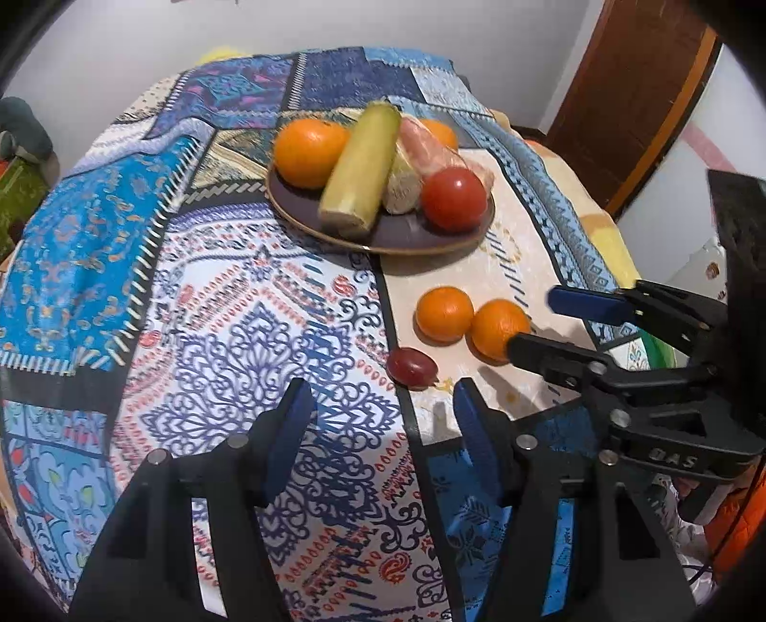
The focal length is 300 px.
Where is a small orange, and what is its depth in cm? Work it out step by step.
Position in the image: (445, 309)
Edges: (417, 304), (470, 322)
Span in pixels = √((470 − 417)² + (322 − 304)²) = 56 px
Actual span ≈ 3.2 cm
Depth = focal length × actual span ÷ span in pixels = 300 × 3.2 ÷ 56 = 17.1 cm
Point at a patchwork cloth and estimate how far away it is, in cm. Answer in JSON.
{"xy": [163, 234], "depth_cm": 18.1}
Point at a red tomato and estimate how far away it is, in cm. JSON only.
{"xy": [453, 199], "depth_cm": 18.7}
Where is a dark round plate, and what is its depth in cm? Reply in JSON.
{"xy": [405, 234], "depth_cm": 21.0}
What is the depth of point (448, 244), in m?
0.191
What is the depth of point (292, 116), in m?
0.308
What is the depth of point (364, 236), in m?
0.190
